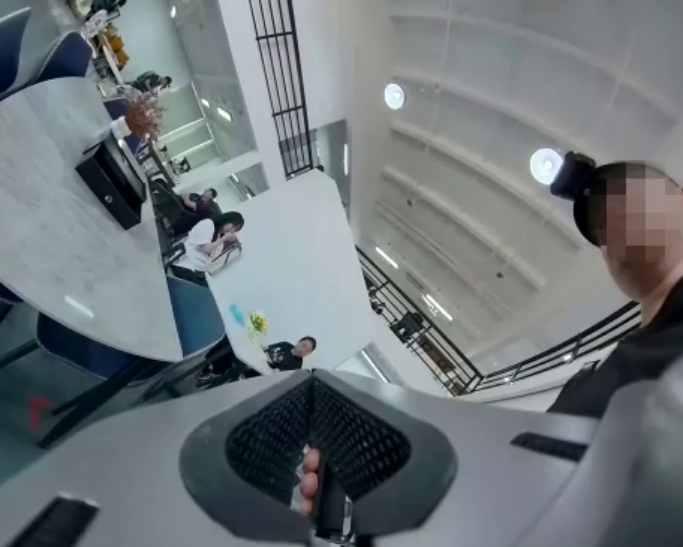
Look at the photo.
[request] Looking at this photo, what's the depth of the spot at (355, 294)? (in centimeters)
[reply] That's 364.4 centimeters.
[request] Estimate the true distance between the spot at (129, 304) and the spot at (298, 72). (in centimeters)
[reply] Just about 480.1 centimeters.
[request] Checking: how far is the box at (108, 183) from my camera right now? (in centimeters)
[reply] About 37.1 centimeters from the camera.
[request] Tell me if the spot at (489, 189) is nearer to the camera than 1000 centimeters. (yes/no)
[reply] yes
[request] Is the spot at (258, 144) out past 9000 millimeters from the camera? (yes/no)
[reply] no
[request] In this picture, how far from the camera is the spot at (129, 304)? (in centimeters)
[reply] 37.3 centimeters, roughly.
